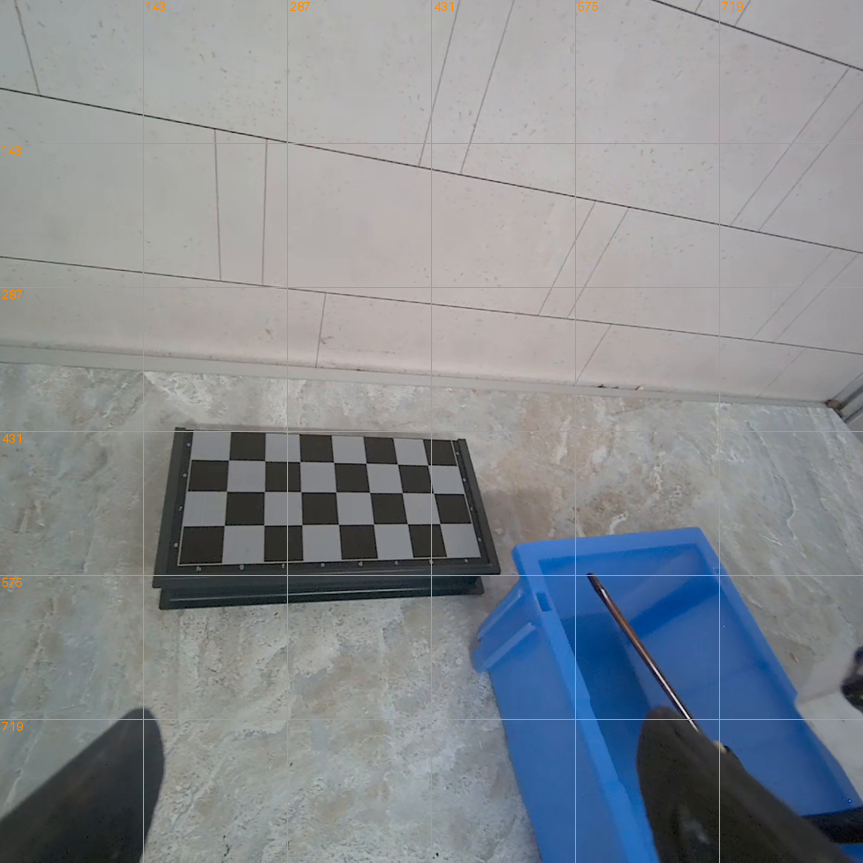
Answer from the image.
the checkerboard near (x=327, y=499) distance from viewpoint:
38 centimetres
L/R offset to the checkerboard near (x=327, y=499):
6 centimetres left
